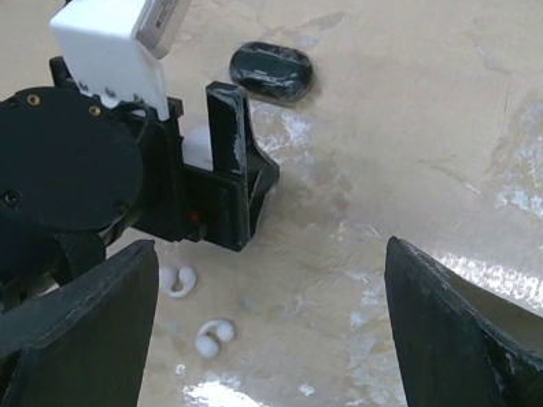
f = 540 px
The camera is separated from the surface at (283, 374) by 35.0 centimetres.
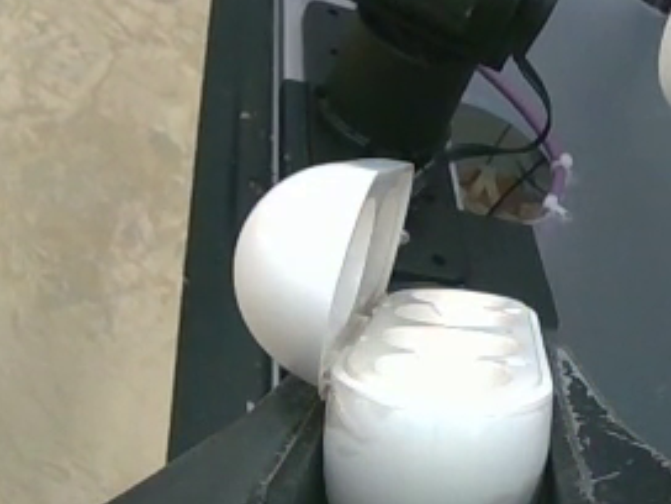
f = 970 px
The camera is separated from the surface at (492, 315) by 11.6 centimetres.
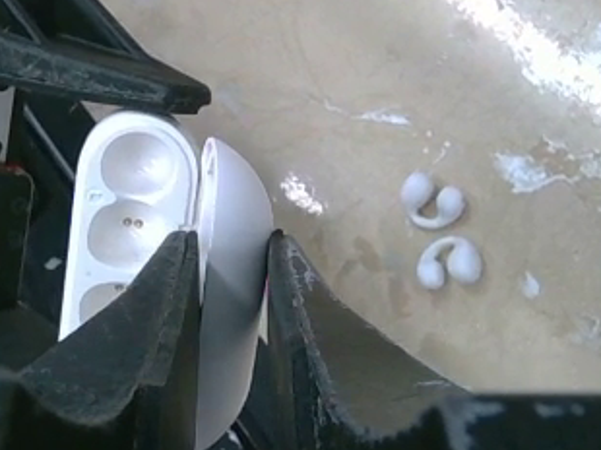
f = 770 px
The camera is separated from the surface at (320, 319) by 9.9 centimetres.
